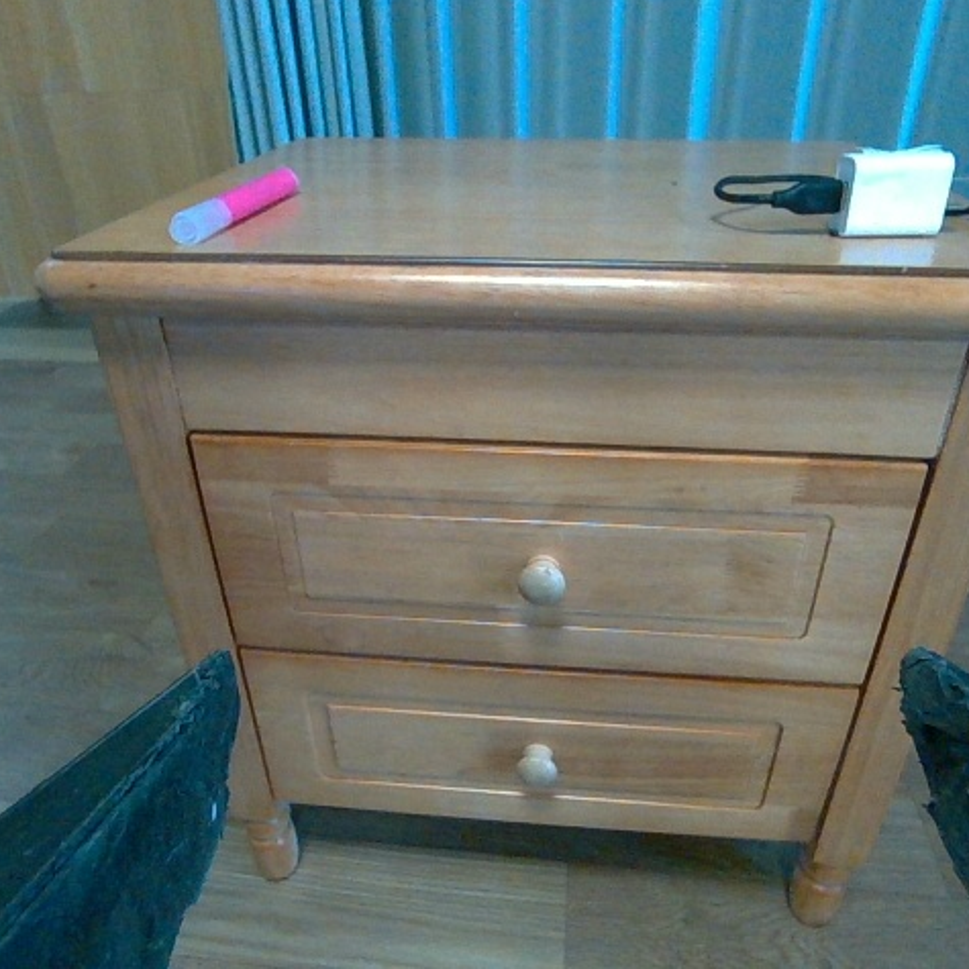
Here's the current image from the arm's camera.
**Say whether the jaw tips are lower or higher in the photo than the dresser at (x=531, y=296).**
Lower.

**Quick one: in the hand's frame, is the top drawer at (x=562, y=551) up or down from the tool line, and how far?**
Down by 0.175 m.

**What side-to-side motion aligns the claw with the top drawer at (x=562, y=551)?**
Right by 0.029 m.

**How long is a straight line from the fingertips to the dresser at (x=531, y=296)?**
About 0.268 m.

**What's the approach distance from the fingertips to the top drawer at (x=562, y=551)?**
About 0.282 m.

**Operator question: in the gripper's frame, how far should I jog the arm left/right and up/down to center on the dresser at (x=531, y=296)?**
Right by 0.009 m; down by 0.033 m.

